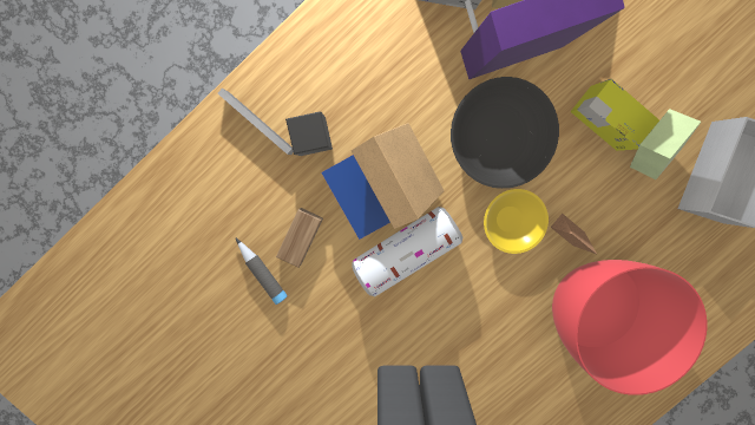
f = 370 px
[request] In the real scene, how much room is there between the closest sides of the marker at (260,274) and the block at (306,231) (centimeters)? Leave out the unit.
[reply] 2.2
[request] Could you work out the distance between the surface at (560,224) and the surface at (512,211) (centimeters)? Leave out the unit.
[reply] 6.1
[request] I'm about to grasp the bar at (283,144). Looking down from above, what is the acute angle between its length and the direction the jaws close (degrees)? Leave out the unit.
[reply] 42
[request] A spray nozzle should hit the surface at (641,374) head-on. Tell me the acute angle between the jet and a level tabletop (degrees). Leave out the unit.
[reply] 5
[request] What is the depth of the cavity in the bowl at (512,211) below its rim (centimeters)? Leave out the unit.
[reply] 2.2
